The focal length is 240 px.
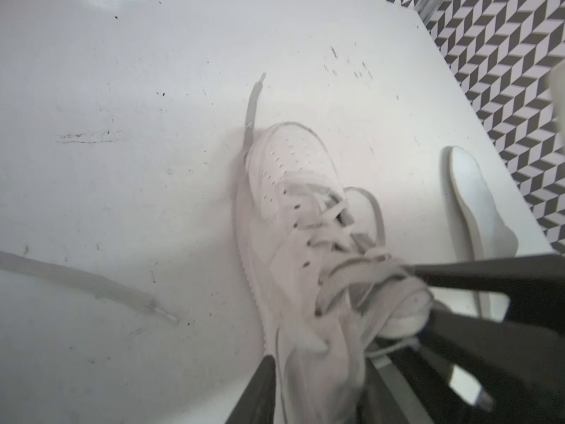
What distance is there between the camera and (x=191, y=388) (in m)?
0.154

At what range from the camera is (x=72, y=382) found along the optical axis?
13.9 centimetres

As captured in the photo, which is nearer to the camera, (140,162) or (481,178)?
(140,162)

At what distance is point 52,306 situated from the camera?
15.0 cm

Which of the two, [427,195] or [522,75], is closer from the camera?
[427,195]

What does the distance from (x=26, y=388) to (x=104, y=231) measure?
0.283 ft

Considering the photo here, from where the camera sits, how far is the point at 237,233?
19.9cm

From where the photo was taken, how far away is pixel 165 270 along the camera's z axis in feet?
0.578

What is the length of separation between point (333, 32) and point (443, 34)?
377 millimetres

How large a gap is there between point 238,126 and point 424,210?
25.1cm

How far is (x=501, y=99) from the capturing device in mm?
492

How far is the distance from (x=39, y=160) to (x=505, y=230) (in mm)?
513

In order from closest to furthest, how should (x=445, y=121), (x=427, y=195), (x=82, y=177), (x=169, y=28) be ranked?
(x=82, y=177)
(x=169, y=28)
(x=427, y=195)
(x=445, y=121)

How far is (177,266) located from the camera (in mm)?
180

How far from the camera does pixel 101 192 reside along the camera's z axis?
0.602 ft

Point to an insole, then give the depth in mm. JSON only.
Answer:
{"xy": [472, 198], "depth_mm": 328}

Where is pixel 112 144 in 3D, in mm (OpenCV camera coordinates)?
(-133, -49, 200)

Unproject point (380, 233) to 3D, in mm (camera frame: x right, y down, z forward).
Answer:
(111, 23, 259)
